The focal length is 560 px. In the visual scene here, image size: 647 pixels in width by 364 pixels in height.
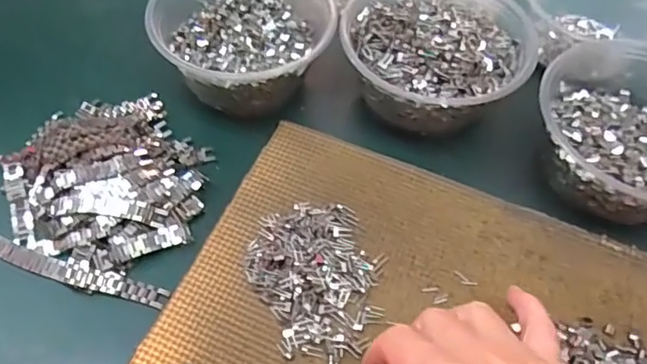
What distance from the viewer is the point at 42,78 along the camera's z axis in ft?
1.457

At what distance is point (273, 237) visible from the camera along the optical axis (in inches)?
14.00

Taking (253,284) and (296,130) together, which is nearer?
(253,284)

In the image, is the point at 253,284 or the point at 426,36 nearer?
the point at 253,284

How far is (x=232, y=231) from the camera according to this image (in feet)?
1.193

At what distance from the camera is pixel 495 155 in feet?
1.486

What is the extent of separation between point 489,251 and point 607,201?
0.080m

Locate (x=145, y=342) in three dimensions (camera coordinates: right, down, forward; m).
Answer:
(-0.104, 0.094, 0.315)

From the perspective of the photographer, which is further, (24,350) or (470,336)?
(24,350)

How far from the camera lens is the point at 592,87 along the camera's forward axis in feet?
1.416

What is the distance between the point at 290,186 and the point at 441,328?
0.153 meters

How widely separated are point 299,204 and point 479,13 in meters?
0.206

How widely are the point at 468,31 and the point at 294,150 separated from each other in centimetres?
15.2

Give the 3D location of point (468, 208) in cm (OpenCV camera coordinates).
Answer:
(9.8, 1.9, 38.8)

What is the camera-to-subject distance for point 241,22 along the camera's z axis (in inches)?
17.80

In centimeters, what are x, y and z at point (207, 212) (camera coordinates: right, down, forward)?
(-8.1, 2.1, 37.9)

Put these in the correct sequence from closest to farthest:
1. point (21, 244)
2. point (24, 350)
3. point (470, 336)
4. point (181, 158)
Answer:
point (470, 336) < point (24, 350) < point (21, 244) < point (181, 158)

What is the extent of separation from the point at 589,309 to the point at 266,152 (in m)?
0.233

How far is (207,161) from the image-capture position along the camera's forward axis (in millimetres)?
406

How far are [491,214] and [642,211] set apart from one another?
88 mm

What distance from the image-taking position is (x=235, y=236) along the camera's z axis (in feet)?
1.187

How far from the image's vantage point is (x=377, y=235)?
14.57 inches

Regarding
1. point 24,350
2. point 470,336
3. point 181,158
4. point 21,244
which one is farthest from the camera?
point 181,158
